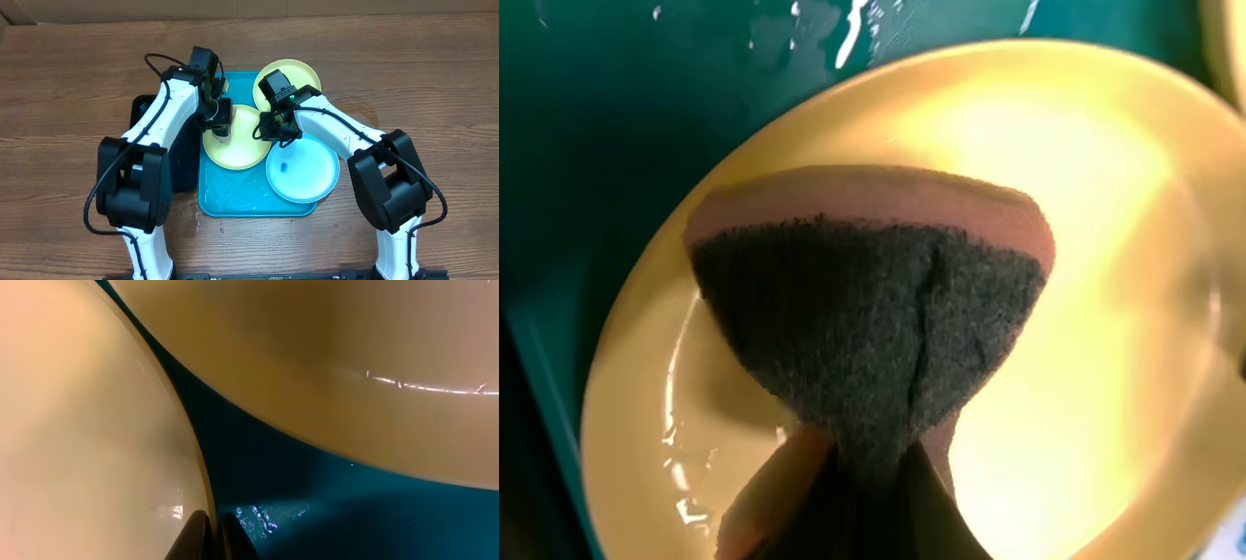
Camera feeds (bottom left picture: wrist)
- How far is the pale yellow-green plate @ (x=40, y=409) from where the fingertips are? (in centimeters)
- 6.7 cm
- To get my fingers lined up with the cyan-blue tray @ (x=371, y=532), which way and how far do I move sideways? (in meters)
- Right: 0.048 m
